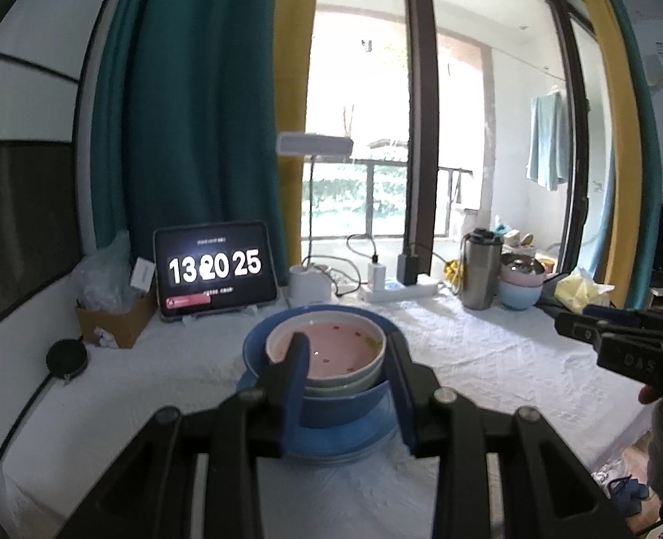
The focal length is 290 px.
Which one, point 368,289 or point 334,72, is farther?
point 334,72

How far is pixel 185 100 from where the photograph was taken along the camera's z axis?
1.453 feet

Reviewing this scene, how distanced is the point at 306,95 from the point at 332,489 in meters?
0.631

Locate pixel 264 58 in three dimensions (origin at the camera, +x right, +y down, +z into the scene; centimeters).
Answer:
(-13.1, -39.3, 41.3)

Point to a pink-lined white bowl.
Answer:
(333, 352)

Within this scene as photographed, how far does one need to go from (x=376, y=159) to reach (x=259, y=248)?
174.3cm

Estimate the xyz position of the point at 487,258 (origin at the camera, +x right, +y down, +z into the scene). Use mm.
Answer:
(311, -23, 506)

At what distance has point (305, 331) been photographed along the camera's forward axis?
316mm

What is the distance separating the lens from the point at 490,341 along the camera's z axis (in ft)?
1.395

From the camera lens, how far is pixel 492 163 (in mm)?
2050

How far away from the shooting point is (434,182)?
28.72 inches

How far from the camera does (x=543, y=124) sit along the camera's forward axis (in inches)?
54.55

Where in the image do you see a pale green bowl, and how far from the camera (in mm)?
(342, 385), 224 mm

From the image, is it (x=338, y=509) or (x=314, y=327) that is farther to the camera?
(x=314, y=327)

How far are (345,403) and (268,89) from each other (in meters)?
0.520

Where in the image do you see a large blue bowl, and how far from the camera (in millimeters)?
[347,408], 217 millimeters

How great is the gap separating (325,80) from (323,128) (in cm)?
37.6

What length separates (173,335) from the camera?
1.405 feet

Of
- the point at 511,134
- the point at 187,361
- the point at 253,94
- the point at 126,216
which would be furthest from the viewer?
the point at 511,134

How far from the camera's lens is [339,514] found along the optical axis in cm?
17.3
